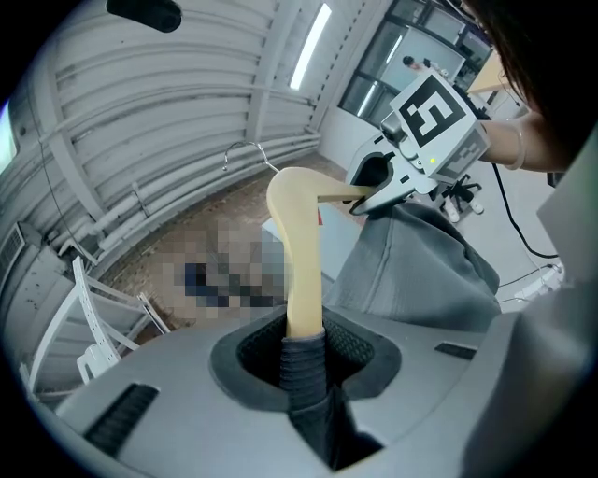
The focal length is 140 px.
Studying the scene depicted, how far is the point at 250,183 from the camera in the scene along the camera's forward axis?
1.83 metres

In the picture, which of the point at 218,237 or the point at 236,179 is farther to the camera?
the point at 236,179

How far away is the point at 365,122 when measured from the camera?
241.8cm

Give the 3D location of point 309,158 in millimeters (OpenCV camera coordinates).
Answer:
(227, -1843, 2994)

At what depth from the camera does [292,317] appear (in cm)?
8.0

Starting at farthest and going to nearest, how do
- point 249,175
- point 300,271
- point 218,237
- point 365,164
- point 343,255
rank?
point 249,175
point 218,237
point 343,255
point 365,164
point 300,271

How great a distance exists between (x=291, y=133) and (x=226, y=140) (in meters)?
1.61

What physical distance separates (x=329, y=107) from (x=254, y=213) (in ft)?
10.30

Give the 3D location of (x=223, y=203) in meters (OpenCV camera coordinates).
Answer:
(-0.878, -0.403, 1.487)

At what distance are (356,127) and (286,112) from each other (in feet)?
5.27

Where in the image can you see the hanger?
(302, 261)

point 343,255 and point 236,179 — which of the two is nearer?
point 343,255

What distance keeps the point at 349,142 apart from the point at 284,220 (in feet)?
12.25

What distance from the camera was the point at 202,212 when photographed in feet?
4.33

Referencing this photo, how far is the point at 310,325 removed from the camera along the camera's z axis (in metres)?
0.08

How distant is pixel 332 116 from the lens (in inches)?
103.81

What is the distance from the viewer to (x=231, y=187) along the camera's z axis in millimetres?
1676

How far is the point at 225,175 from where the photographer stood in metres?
1.47
